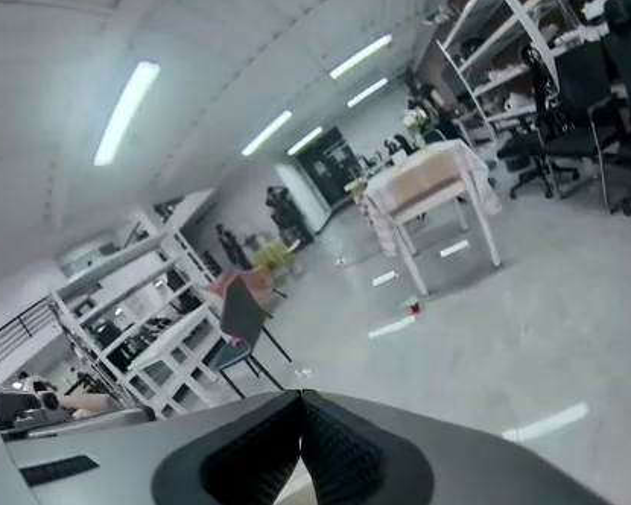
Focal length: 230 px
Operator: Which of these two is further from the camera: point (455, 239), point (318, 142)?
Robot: point (318, 142)
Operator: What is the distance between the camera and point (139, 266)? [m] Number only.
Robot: 4.40
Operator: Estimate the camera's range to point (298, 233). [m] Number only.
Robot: 4.12
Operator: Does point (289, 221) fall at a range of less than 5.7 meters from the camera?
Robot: Yes
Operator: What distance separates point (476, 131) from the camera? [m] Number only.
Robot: 3.41
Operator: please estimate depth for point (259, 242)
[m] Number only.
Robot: 4.60
